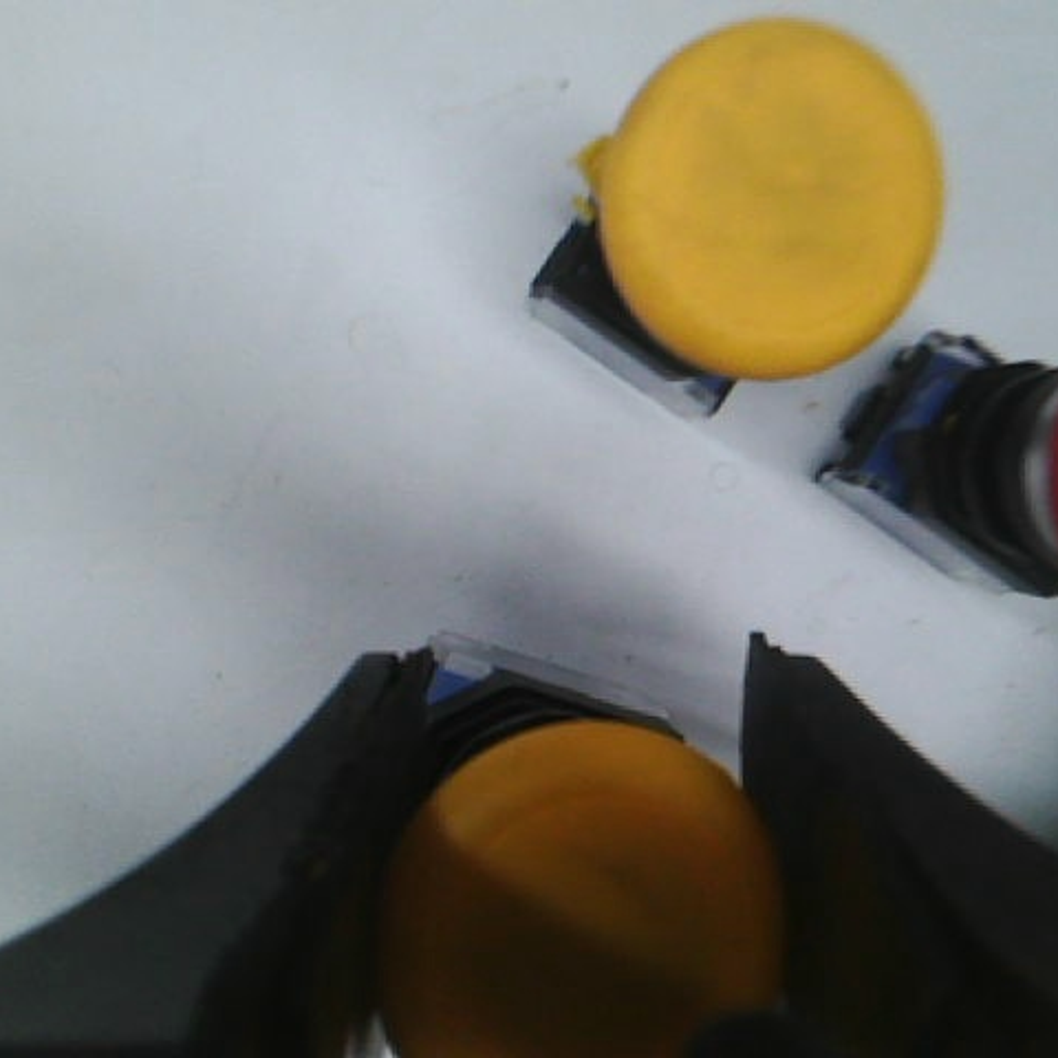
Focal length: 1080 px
The yellow button seen at <770, 188> — how wide is it in reality? Answer in a sentence. -> The true width of the yellow button seen at <770, 188> is 3.8 centimeters.
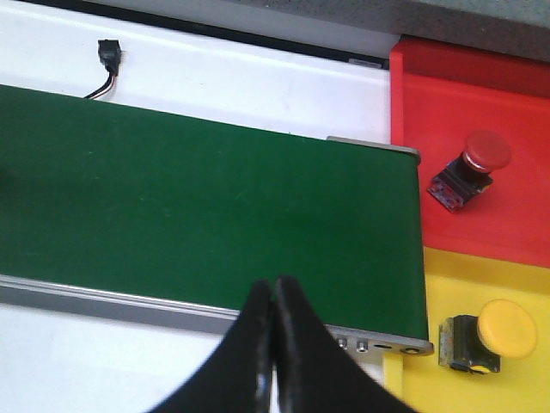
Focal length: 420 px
The red button seen at <487, 152> — how wide is it in reality? Answer in a sentence. -> The true width of the red button seen at <487, 152> is 3.7 centimeters.
